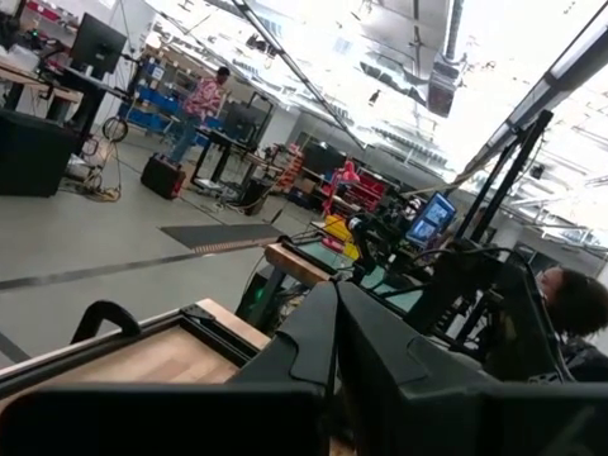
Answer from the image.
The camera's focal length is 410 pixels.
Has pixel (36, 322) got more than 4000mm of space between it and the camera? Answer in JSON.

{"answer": false}

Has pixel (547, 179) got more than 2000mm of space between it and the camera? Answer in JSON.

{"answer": true}

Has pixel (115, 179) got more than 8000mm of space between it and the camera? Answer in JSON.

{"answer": false}

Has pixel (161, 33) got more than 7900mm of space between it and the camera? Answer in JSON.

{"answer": false}

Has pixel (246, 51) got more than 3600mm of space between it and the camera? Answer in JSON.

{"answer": true}

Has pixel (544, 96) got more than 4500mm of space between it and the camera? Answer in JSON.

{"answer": false}

